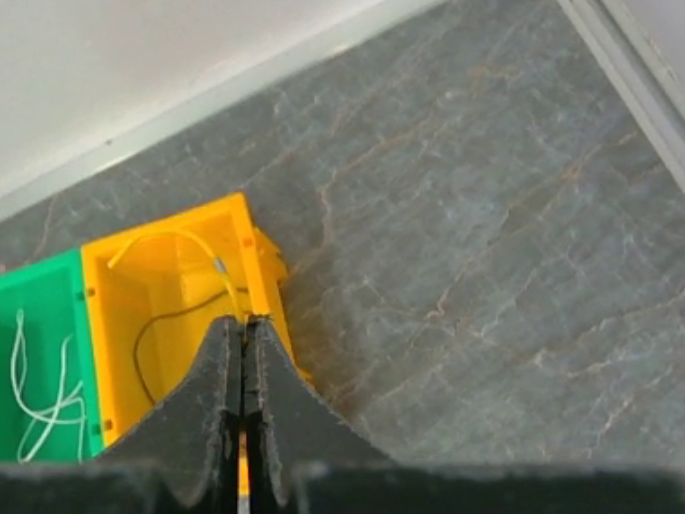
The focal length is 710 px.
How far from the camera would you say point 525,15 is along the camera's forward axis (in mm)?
526

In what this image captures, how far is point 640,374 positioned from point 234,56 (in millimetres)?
371

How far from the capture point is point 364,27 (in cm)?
55.7

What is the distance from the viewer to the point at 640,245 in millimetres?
461

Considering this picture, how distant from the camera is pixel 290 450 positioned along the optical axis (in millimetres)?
82

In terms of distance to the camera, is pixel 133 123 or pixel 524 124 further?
pixel 133 123

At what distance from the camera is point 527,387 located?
450 millimetres

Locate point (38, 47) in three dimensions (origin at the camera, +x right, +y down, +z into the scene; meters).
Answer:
(-0.217, -0.150, 0.477)

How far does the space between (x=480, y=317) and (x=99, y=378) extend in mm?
246

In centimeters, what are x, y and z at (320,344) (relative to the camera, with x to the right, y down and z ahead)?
(-1.6, 6.0, 48.6)

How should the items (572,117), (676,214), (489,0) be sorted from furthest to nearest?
(489,0), (572,117), (676,214)

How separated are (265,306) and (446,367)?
0.127 meters

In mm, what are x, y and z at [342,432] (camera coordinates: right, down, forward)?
(0, 22, 89)

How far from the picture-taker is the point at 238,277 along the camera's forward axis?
504 millimetres

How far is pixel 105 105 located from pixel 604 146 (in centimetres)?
37.5

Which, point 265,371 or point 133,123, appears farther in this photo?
point 133,123

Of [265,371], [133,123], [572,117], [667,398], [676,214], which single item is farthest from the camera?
[133,123]

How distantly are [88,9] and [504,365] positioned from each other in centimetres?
36.5

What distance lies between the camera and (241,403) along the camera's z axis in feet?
0.325

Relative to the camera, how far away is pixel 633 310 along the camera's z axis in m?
0.451

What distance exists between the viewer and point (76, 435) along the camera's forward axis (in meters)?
0.495

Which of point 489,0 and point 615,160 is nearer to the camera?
point 615,160

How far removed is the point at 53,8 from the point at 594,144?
1.228 feet
